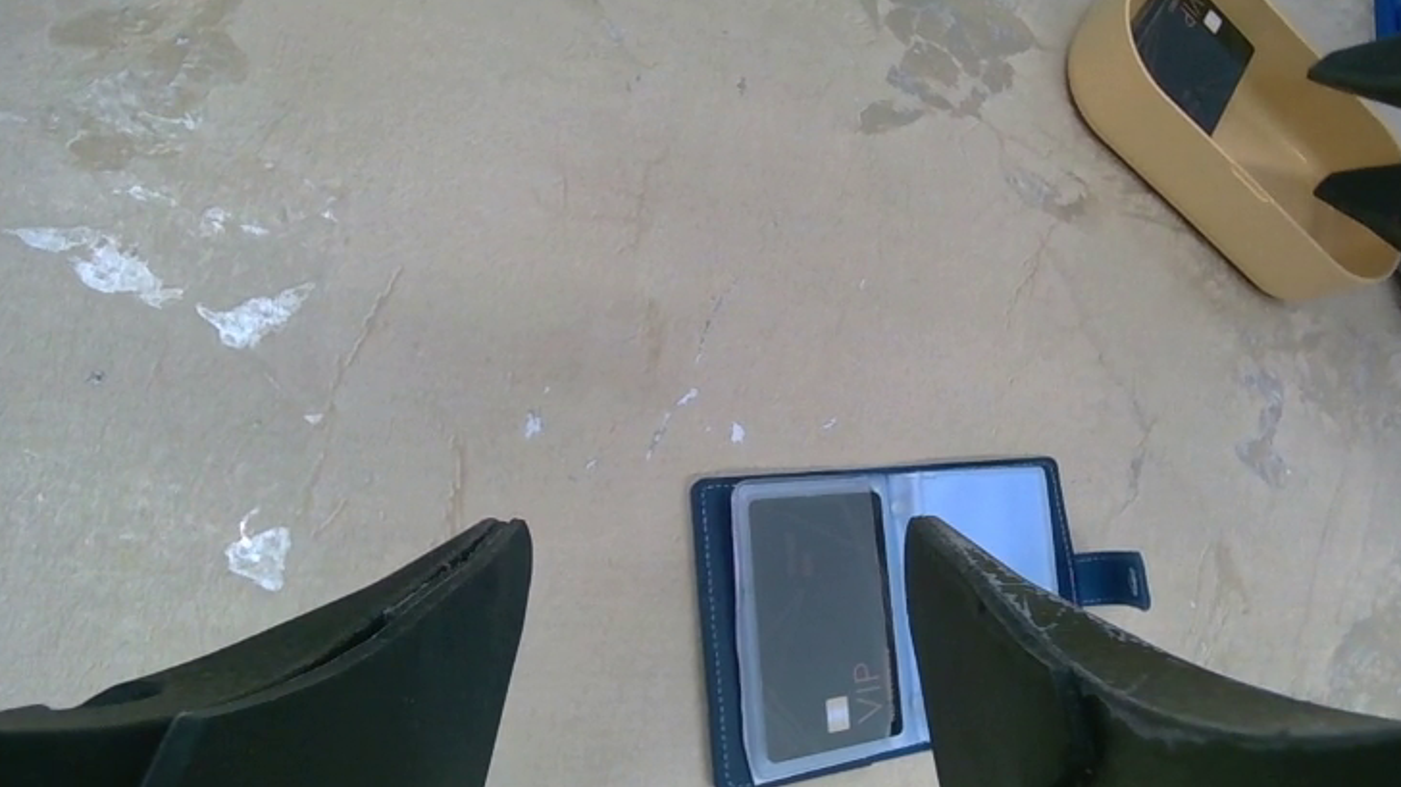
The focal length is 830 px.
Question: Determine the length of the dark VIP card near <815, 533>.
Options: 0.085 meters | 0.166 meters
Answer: 0.085 meters

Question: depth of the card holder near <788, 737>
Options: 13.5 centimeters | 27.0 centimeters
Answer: 27.0 centimeters

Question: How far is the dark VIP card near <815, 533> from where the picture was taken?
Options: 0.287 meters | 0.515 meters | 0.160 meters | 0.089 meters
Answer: 0.287 meters

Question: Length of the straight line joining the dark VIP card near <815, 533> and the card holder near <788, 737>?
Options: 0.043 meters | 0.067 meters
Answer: 0.067 meters

